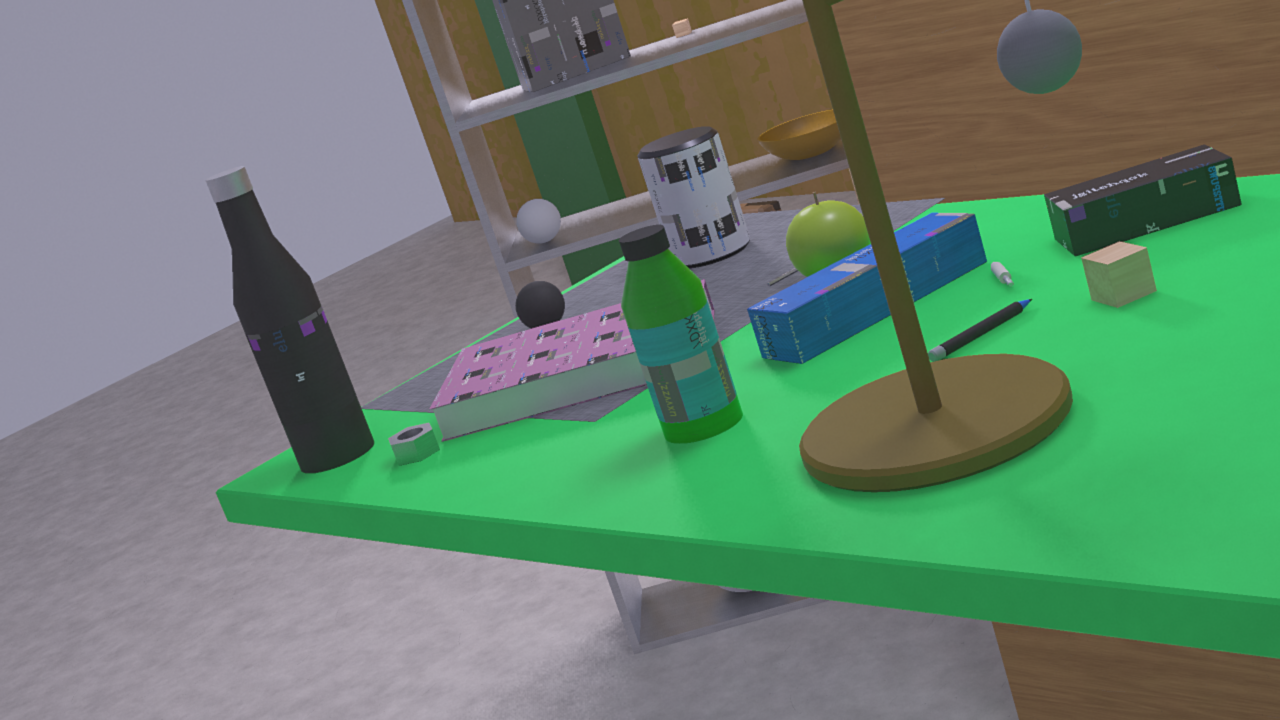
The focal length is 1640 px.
**Note to self: check how much farther the ball at pixel x=539, y=304 is from the camera than the box at pixel x=1143, y=199. Give it in feet.**
approx. 0.8 ft

**Note to self: check how much farther the bottle at pixel x=676, y=341 is from the camera than pixel x=854, y=481. Give it in feet.**
approx. 0.4 ft

**Note to self: check how much farther pixel x=372, y=392 is from the camera than pixel x=718, y=232. Give it in feet.**
approx. 10.3 ft

**Note to self: check how much farther pixel x=723, y=645 is from the camera than pixel x=529, y=404. Give it in feet.**
approx. 4.4 ft

